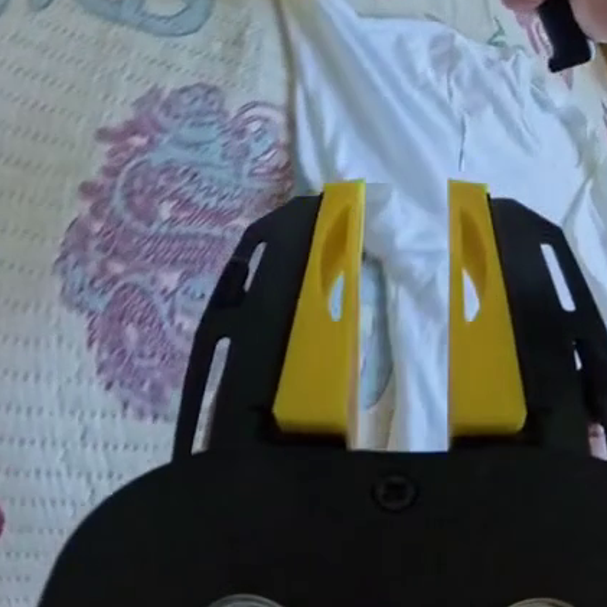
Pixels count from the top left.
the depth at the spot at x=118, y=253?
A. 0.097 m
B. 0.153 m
B

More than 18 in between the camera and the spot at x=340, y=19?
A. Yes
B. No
B

